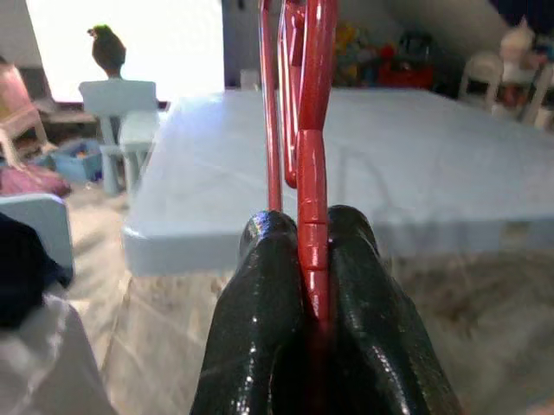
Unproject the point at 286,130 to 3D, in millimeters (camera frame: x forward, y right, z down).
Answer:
(115, 3, -26)

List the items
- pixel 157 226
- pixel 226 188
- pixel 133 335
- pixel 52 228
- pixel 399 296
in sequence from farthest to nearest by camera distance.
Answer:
pixel 133 335, pixel 52 228, pixel 226 188, pixel 157 226, pixel 399 296

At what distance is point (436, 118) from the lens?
76.9cm

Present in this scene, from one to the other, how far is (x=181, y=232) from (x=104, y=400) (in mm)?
292

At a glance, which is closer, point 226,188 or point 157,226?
point 157,226

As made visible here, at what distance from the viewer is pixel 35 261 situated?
0.345 meters

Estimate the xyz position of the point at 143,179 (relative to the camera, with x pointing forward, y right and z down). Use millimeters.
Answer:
(381, -148, -32)

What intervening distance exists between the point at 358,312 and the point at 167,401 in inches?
39.91

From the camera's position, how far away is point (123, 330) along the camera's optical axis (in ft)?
3.572

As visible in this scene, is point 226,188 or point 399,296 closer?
point 399,296

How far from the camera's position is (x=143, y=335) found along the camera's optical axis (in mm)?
1074

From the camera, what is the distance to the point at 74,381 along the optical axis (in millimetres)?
376

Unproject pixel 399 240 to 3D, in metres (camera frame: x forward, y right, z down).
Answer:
(0.324, 0.112, 0.030)

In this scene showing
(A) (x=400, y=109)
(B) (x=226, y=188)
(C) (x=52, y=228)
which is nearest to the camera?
(B) (x=226, y=188)

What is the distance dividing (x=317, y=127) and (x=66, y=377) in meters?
0.416

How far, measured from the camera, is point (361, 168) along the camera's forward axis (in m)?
0.445

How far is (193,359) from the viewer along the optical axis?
1.008 metres

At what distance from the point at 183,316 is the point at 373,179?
933mm

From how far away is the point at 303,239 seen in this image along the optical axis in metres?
0.072

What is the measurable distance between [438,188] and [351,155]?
0.129 m

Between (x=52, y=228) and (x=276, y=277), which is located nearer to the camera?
(x=276, y=277)

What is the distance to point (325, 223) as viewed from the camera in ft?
0.241

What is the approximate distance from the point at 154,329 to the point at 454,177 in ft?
3.255
